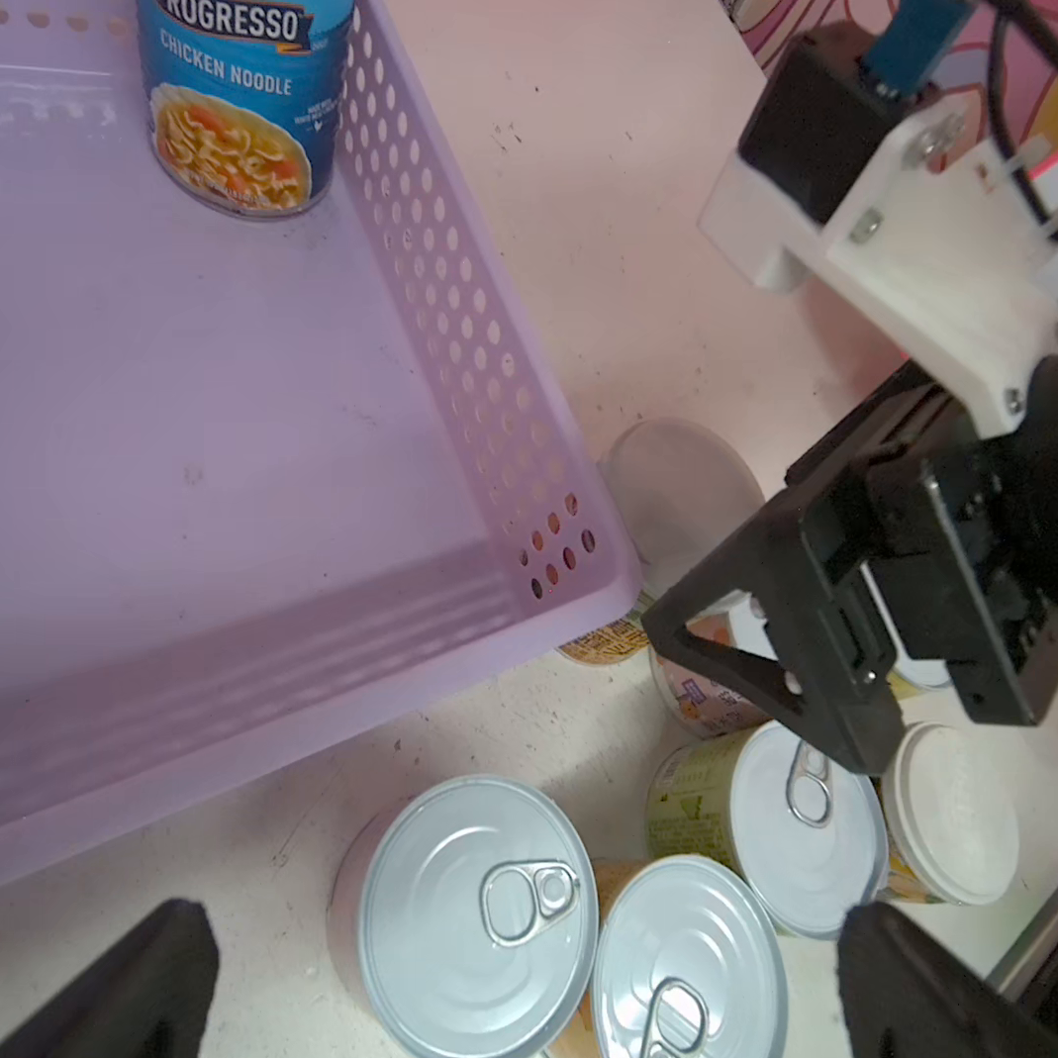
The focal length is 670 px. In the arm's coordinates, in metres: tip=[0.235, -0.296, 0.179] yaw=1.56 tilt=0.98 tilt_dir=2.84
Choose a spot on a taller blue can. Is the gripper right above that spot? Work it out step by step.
Taller blue can: pixel (240, 44)
Where the gripper would land: (372, 923)
Gap right in the image: about -0.084 m
Gap up in the image: about 0.285 m
Image right, in the arm's axes = (cos(yaw), sin(yaw)) = (cos(1.56), sin(1.56)) = (0.011, 1.000)
Image up, in the arm's axes = (-sin(yaw), cos(yaw)) = (-1.000, 0.011)
Move = gap right * image right + gap up * image up = -0.084 * (0.011, 1.000) + 0.285 * (-1.000, 0.011) = (-0.286, -0.081) m
New position = tip + move = (0.235, -0.296) + (-0.286, -0.081) = (-0.051, -0.377) m
Distance to move = sqrt((-0.286)^2 + (-0.081)^2) = 0.297 m
Lined up (within 0.02 m)? 0.297 >= 0.02, so no
